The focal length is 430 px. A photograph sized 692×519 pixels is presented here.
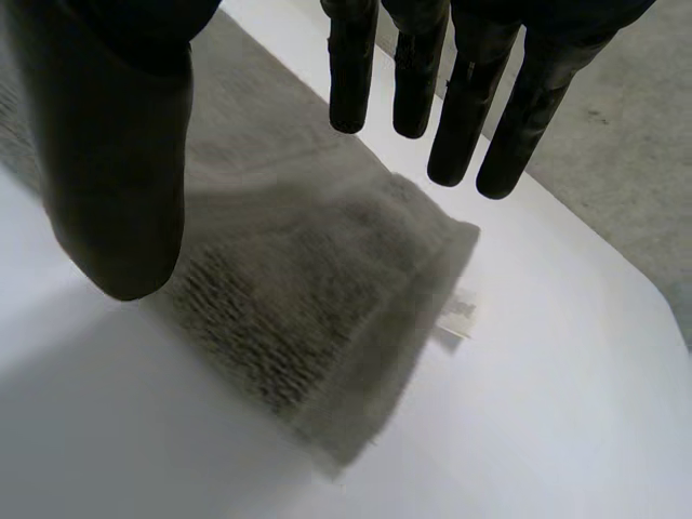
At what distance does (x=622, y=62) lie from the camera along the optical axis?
1.694 ft

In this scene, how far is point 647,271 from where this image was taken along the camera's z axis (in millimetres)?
583

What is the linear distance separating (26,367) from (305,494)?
11.3 cm

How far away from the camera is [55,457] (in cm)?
13.7

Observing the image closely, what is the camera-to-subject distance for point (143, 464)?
148mm

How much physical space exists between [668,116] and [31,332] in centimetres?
65.6

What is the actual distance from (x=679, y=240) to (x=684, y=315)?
0.359 feet

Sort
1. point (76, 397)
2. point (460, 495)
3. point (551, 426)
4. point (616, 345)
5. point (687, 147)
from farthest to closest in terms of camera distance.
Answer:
point (687, 147) > point (616, 345) > point (551, 426) > point (460, 495) > point (76, 397)

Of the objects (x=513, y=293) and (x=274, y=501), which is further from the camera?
(x=513, y=293)

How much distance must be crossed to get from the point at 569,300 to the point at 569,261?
0.271ft

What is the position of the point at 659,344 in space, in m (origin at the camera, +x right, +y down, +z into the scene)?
(0.336, 0.094, 0.447)

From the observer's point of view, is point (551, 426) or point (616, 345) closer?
point (551, 426)

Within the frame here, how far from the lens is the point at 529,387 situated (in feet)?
0.924

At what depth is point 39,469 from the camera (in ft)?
0.439

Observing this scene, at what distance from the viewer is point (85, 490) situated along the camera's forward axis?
0.136 metres

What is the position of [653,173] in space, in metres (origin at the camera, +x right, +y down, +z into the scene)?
(0.400, -0.106, 0.541)

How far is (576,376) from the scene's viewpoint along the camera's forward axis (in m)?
0.319
